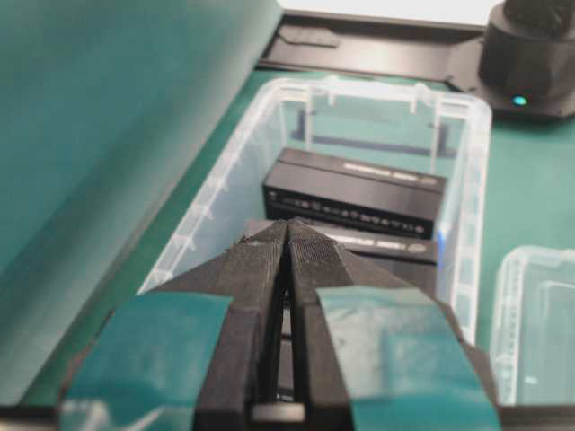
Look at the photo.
point [226, 40] → point [411, 27] length (mm): 323
point [411, 27] depth from viewpoint (mm): 896
camera-to-point [226, 40] distance (mm): 745
